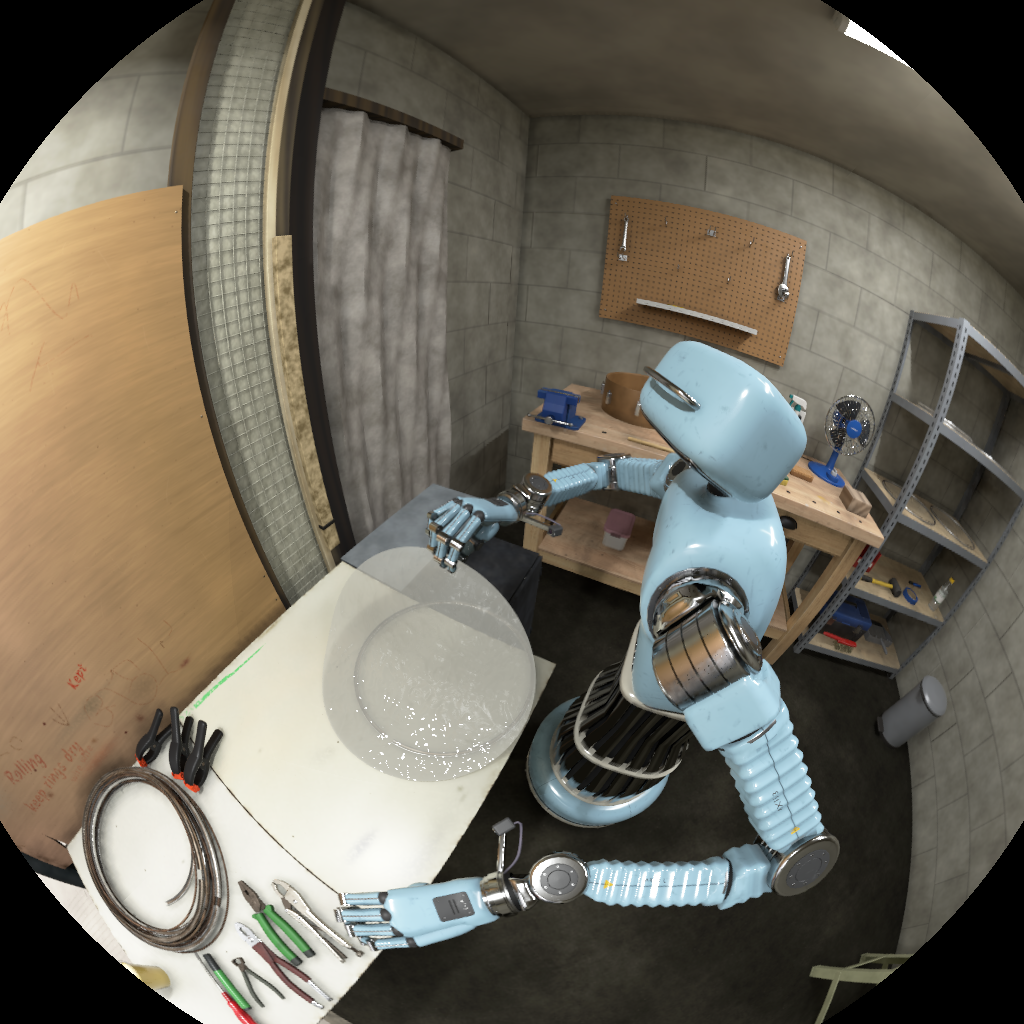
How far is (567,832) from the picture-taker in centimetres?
86.0

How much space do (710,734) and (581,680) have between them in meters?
1.224

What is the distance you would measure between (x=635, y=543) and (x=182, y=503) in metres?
1.778

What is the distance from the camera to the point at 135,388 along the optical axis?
314 millimetres

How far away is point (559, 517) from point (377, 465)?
1.064 meters

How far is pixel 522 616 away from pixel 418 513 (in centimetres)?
48.9

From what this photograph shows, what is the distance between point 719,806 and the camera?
2.859ft

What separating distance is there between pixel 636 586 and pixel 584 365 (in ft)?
3.612

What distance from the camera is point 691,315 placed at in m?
1.228

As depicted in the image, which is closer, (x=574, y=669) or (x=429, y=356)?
(x=429, y=356)

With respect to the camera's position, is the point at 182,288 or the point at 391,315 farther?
the point at 391,315

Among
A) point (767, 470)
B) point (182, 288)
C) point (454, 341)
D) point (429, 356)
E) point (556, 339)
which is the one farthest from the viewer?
point (556, 339)

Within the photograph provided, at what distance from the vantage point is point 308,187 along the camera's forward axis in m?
0.455

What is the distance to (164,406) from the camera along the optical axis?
375 mm

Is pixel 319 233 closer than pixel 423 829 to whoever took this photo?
No

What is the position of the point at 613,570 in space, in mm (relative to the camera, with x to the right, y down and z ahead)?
(461, 266, 1580)

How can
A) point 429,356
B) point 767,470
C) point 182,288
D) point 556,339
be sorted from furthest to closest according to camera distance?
point 556,339 → point 429,356 → point 182,288 → point 767,470

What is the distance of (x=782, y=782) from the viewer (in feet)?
0.701

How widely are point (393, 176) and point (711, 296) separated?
1.325m

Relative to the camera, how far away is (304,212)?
486mm

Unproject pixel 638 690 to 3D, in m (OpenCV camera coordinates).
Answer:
(0.206, 0.290, 0.512)

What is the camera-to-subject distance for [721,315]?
1235 millimetres

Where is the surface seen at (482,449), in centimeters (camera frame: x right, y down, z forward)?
(-15.3, -32.4, 184.7)
